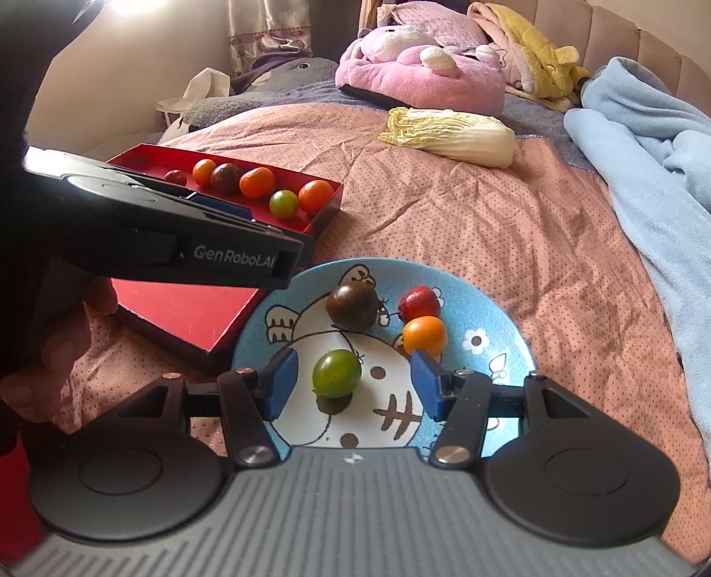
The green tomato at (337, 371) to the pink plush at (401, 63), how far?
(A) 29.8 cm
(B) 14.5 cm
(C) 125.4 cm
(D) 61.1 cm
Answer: D
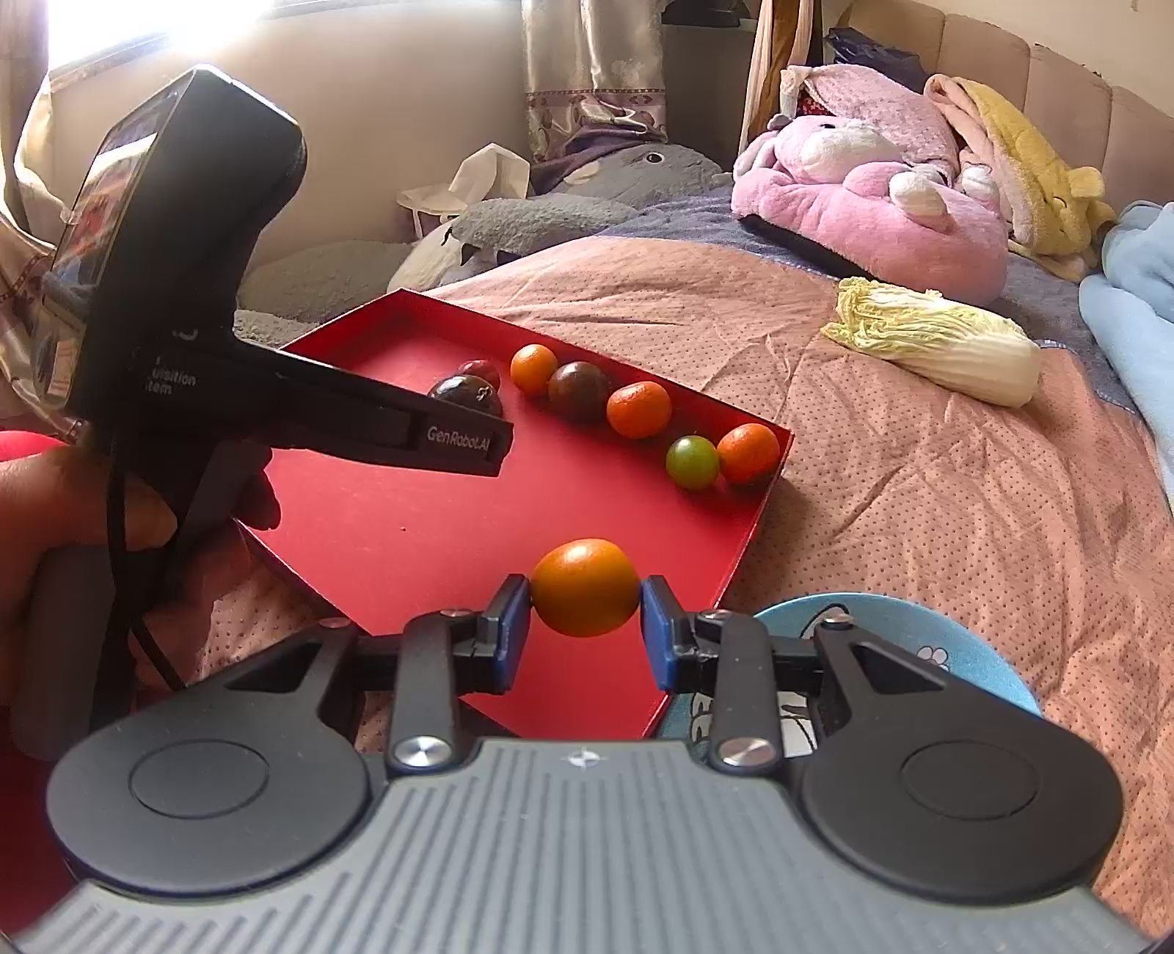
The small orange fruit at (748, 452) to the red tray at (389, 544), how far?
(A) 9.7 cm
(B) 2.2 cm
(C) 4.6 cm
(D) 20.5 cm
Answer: D
